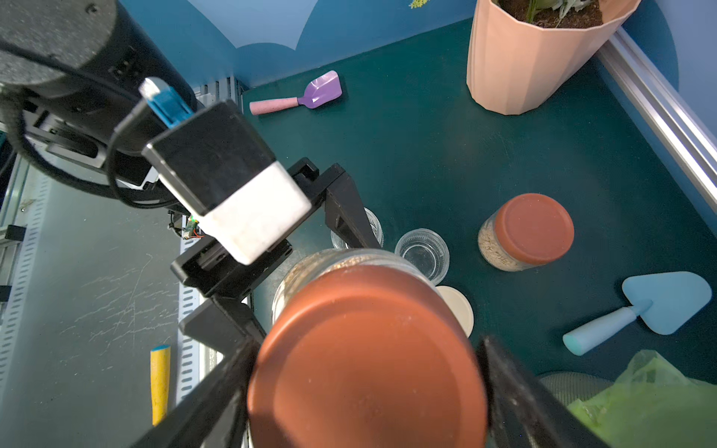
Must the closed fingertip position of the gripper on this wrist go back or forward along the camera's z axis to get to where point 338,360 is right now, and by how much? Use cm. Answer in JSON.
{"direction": "back", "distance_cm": 1.7}

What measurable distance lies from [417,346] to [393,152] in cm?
44.4

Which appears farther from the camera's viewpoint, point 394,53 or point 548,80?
point 394,53

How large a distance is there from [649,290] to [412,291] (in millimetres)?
496

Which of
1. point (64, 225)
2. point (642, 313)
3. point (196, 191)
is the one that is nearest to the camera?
point (196, 191)

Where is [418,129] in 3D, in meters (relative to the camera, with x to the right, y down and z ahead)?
(0.118, -0.149, 0.502)

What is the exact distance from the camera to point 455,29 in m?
0.571

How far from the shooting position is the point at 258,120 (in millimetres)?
567

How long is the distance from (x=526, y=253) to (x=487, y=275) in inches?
4.32

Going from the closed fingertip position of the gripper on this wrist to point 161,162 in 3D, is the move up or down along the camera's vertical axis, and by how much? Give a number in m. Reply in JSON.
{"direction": "up", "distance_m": 0.063}

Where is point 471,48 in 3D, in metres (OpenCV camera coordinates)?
(0.186, -0.248, 0.415)

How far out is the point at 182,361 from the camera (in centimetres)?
42.3

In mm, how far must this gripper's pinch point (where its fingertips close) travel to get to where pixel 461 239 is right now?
371

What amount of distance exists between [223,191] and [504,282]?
1.418 ft

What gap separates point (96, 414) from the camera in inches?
16.35

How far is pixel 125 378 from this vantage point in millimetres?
427

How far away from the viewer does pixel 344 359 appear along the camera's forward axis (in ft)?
0.255

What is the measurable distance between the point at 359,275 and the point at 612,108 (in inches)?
24.67

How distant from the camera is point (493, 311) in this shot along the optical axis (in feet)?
1.261

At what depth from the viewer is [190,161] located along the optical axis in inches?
2.80

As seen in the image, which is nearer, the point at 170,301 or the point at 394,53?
the point at 170,301

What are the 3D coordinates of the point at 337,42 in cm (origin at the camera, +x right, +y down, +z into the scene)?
(-5.0, -35.8, 57.9)

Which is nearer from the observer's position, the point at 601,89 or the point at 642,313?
the point at 642,313

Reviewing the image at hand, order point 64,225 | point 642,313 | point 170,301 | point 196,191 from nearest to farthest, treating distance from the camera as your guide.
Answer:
point 196,191 → point 642,313 → point 170,301 → point 64,225

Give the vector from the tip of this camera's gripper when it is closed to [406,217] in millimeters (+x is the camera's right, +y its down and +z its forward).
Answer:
(85, -38, 354)

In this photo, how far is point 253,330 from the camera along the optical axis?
158 millimetres

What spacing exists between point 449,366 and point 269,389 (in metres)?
0.056
